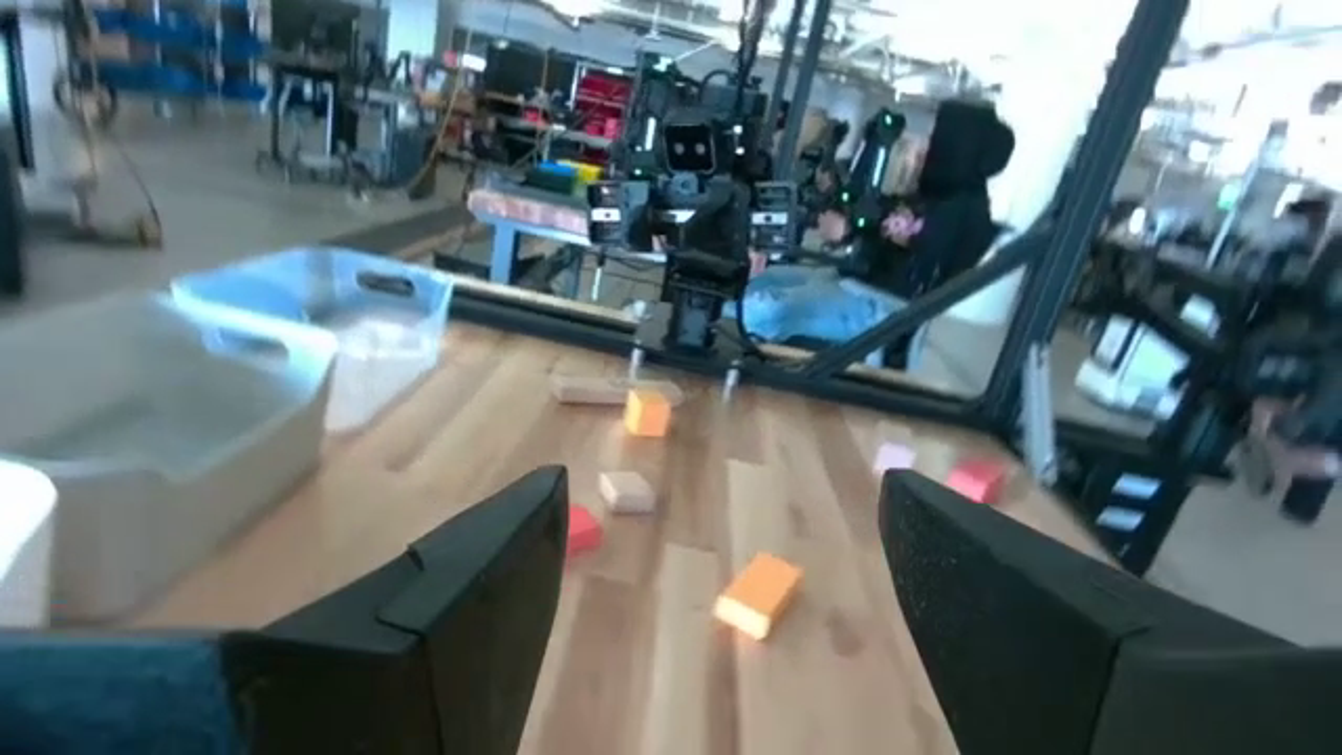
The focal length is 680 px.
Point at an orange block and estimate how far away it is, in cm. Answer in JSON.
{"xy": [751, 605], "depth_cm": 37.1}
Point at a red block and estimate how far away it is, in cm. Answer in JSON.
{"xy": [980, 470], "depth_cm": 58.0}
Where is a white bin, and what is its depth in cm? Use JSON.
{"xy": [164, 422], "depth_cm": 42.9}
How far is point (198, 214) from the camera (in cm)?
350.2
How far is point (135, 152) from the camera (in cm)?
407.2
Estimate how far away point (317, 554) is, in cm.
35.3
